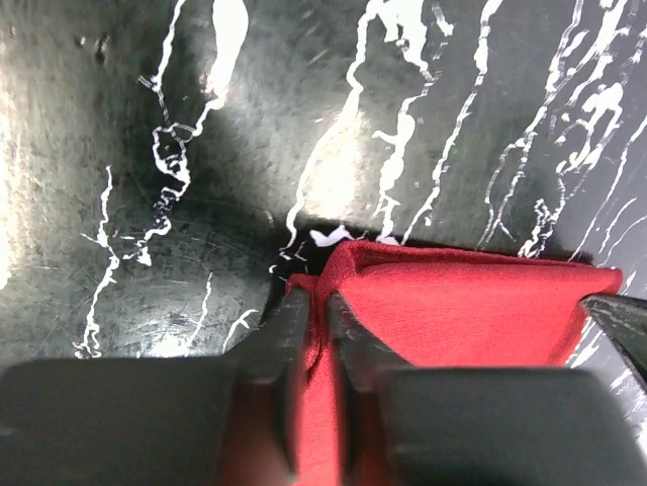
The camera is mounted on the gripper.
> Which is closer to the camera if you compare the napkin at (455, 315) and the spot at (288, 355)?
the spot at (288, 355)
> Which is closer to the camera if you compare the spot at (197, 36) and the spot at (272, 304)?
the spot at (197, 36)
> Which is closer to the camera if you compare the spot at (336, 163) and the spot at (80, 62)?
the spot at (80, 62)
> How much distance separates the camera from the spot at (412, 191)?
approx. 16.2 cm
> Tell me the distance between the camera and the spot at (598, 98).
approx. 18.3 cm
> how far between the napkin at (455, 315) and the spot at (288, 355)
approx. 14.3 cm
